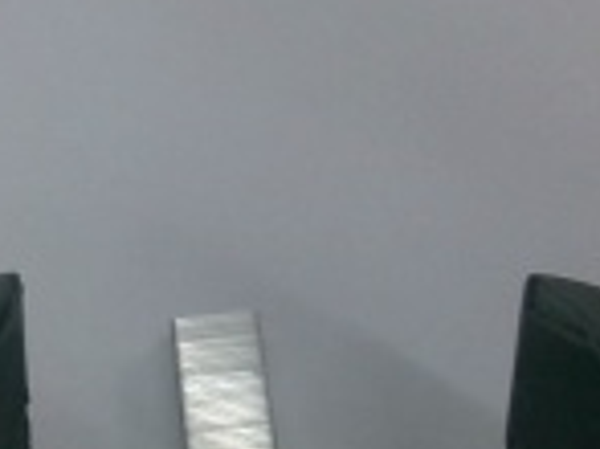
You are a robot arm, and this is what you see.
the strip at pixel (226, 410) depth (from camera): 5 inches
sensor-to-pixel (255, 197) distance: 6 inches
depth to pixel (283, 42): 6 inches
